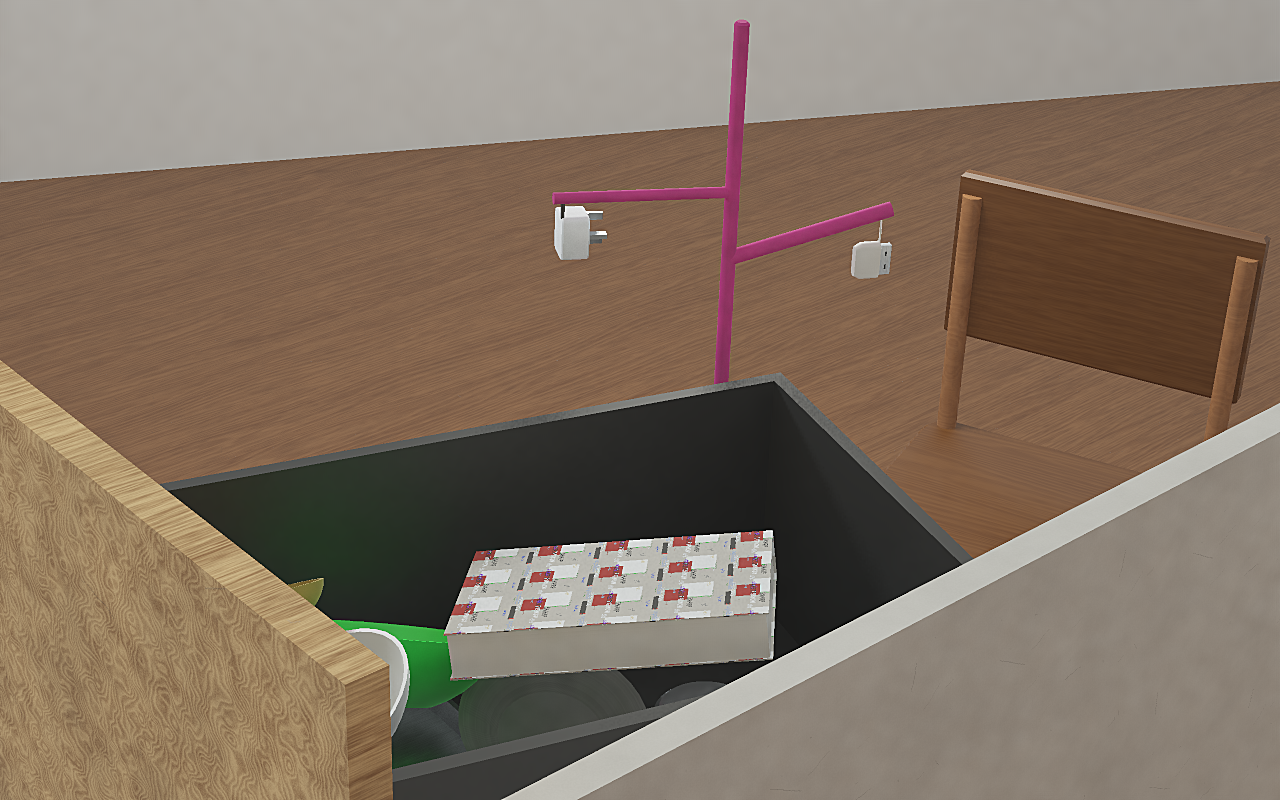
Along the camera's viewing axis, the plug at (870,259) is 1.9 m out.
Along the camera's viewing axis, the book at (615,606) is 1.5 m out.
Along the camera's viewing axis, the charger at (576,232) is 1.8 m out.
Along the camera's viewing axis, point (689,255) is 4.7 m out.
Along the camera's viewing axis, point (723,530) is 1.8 m out.
Along the camera's viewing axis, point (1162,734) is 1.3 m out.
The camera sees point (395,658) at a depth of 1.5 m.
